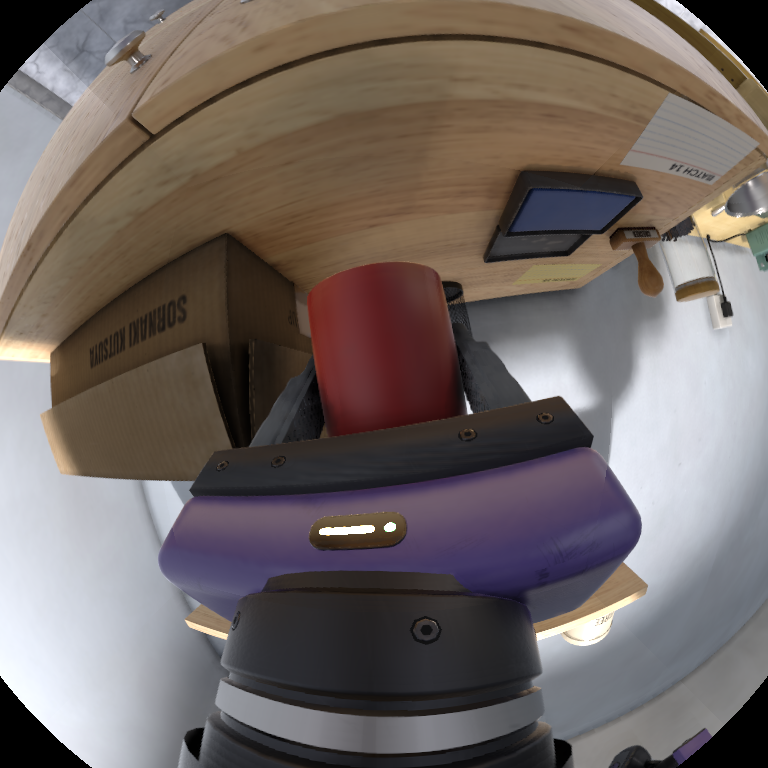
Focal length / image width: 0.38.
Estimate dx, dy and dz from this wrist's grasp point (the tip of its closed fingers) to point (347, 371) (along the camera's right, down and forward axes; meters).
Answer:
(-0.019, 0.015, -0.064)

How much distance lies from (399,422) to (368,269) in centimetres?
6.6

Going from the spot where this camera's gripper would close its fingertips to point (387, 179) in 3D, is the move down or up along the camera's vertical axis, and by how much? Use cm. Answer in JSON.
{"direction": "up", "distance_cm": 10.2}

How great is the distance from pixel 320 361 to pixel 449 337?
61mm

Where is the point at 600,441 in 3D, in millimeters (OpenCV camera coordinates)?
(406, 108, 433)

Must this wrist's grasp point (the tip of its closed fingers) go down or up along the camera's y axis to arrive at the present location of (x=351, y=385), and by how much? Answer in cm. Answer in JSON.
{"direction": "down", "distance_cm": 2.0}

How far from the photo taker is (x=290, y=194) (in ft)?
0.461

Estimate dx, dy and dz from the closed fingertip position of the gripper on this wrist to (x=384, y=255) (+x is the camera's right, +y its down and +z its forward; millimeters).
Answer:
(-3, -99, 66)

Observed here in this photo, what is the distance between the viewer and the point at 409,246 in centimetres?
23.9

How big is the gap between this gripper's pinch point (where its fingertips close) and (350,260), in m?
0.118

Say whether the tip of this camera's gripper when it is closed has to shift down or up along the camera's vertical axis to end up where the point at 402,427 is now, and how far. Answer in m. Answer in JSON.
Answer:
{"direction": "down", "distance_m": 0.031}

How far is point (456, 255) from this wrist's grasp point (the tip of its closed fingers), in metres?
0.157

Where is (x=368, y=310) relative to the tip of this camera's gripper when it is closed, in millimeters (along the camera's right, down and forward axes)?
(-10, -10, -68)

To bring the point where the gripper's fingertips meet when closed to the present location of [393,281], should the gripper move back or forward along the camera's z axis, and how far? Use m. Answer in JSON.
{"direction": "back", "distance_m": 0.066}

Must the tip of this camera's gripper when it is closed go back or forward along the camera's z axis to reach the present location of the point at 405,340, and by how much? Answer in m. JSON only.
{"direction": "back", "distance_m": 0.067}

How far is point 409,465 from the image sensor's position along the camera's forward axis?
6.4cm

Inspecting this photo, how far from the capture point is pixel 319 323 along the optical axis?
12.9 centimetres

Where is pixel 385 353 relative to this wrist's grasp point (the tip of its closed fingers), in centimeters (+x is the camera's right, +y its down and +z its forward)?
(-0.3, 0.8, -6.9)

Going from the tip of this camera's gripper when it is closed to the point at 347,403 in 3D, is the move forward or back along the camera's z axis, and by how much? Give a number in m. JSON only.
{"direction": "back", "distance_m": 0.063}

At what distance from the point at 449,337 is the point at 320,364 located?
6.1cm
